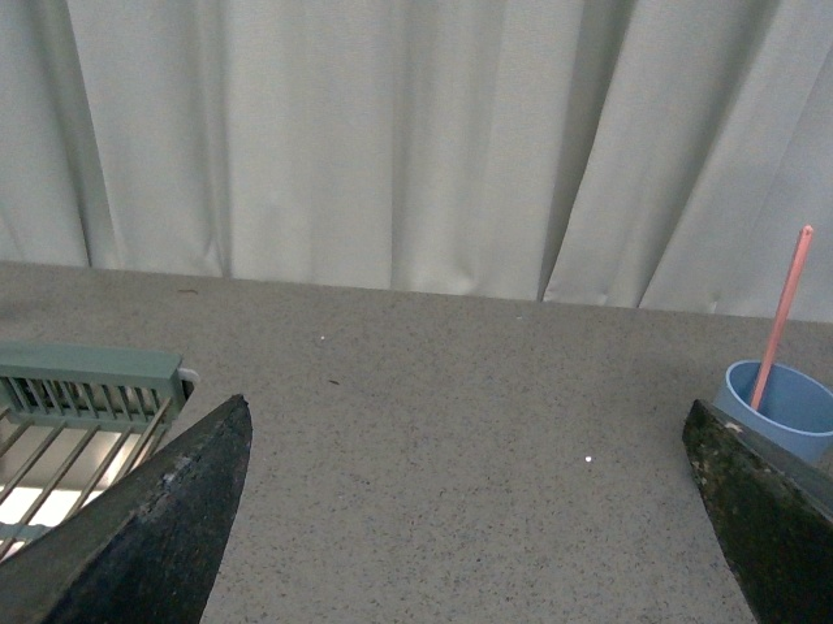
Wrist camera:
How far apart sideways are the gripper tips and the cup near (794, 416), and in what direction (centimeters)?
right: 29.5
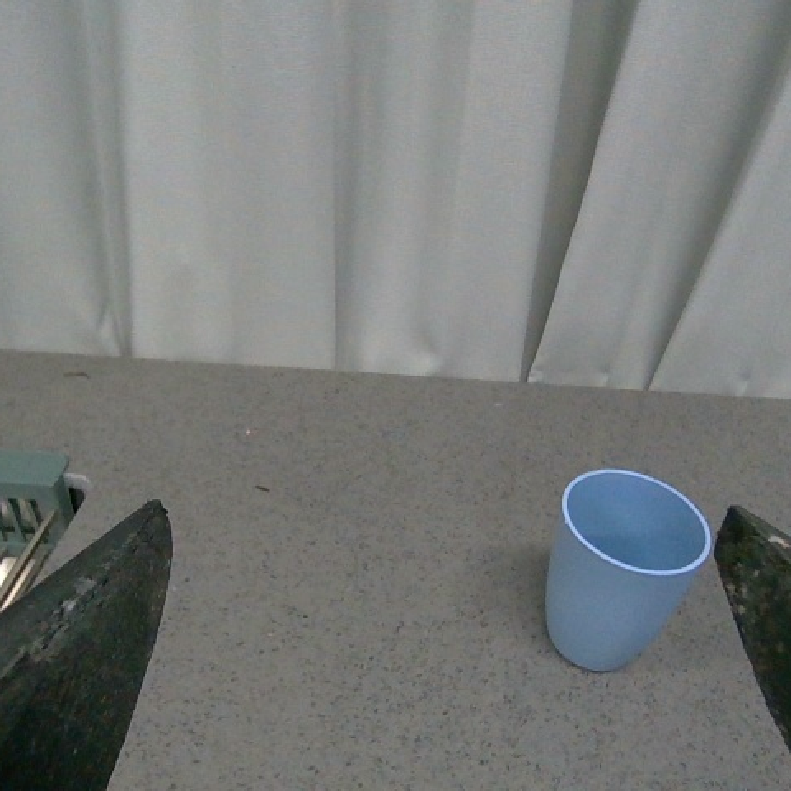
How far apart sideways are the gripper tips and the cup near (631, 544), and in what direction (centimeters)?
right: 14.7
